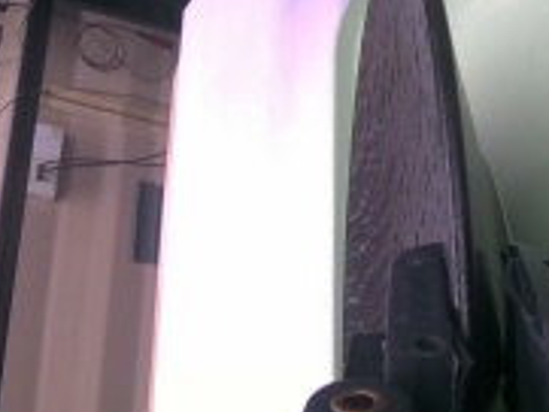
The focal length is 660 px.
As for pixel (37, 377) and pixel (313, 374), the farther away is pixel (37, 377).
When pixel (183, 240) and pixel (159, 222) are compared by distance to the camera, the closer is pixel (183, 240).
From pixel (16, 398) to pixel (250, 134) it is 1.22 metres.
